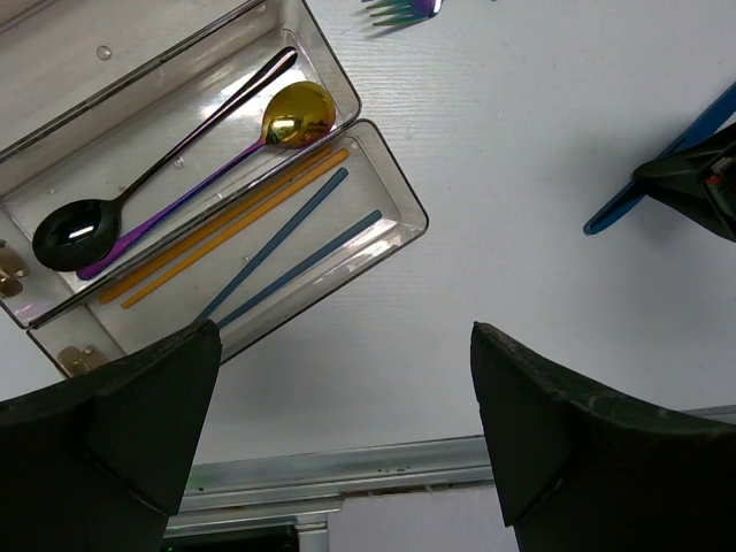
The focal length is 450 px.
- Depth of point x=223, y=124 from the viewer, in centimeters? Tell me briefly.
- The distance between the lens and point x=223, y=124 is 30.0 cm.
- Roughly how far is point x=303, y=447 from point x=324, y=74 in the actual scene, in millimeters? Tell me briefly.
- A straight line from point x=303, y=447 to point x=324, y=74 would be 278 mm long.
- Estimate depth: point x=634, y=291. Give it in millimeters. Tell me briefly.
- From the viewpoint of this photo, point x=634, y=291 is 379 mm away.
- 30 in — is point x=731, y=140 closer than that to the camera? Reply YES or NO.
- YES
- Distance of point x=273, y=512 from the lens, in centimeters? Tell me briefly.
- The distance from the camera to point x=273, y=512 is 36.7 cm.
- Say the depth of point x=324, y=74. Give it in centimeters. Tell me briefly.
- From the viewpoint of this photo, point x=324, y=74 is 30.3 cm away.
